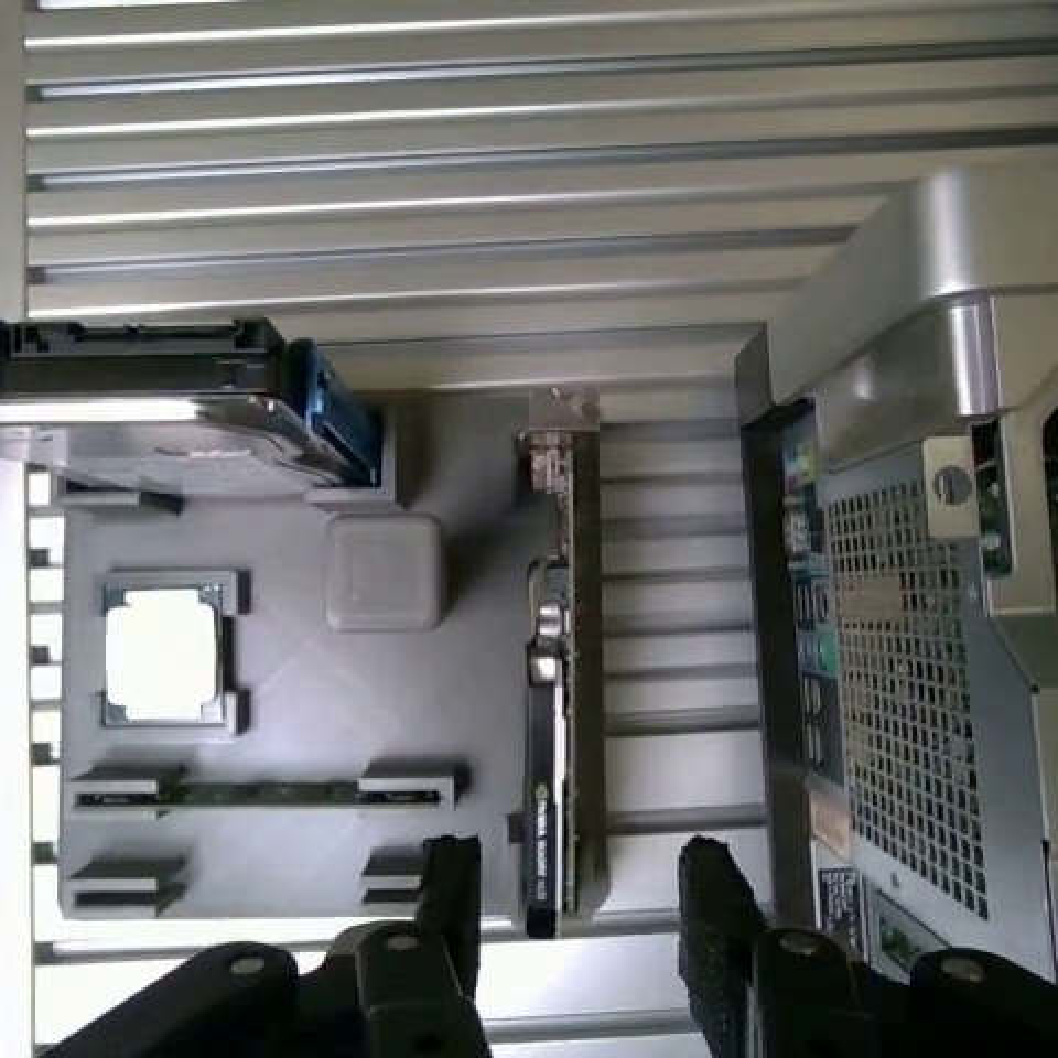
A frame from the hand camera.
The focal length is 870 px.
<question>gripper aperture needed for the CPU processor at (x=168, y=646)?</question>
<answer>0.048 m</answer>
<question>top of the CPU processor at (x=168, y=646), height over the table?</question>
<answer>0.025 m</answer>
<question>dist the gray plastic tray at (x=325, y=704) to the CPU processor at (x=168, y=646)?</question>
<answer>0.064 m</answer>
